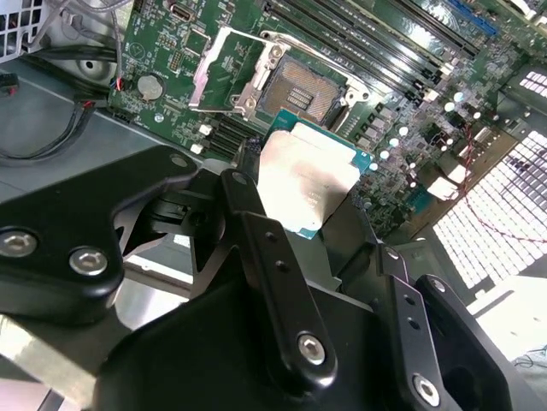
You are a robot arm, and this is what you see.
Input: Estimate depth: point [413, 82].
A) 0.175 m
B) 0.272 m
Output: B) 0.272 m
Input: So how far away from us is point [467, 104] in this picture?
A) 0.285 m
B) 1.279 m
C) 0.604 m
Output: A) 0.285 m
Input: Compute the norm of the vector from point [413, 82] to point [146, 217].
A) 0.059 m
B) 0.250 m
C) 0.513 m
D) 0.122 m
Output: B) 0.250 m
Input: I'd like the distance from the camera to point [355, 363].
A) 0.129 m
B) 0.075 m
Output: B) 0.075 m
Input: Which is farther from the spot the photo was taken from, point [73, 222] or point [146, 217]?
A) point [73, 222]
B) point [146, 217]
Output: B) point [146, 217]
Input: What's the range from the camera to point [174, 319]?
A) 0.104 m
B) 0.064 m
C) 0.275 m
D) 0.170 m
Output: B) 0.064 m
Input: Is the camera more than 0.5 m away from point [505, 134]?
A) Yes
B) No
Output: B) No
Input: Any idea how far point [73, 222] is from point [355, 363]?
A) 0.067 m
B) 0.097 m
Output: A) 0.067 m
